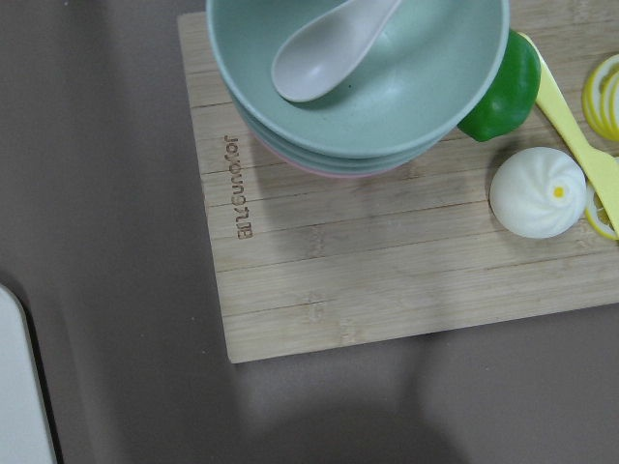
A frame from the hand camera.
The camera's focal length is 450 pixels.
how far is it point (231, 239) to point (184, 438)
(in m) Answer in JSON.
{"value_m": 0.148}
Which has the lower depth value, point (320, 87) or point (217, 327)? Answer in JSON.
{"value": "point (320, 87)"}
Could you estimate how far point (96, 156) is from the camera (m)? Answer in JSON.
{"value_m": 0.313}
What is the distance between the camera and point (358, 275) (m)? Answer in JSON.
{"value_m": 0.306}
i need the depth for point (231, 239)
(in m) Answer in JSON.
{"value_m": 0.302}
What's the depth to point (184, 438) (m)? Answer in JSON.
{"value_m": 0.319}
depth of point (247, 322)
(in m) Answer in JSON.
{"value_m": 0.304}
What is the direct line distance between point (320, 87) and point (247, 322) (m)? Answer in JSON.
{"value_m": 0.161}
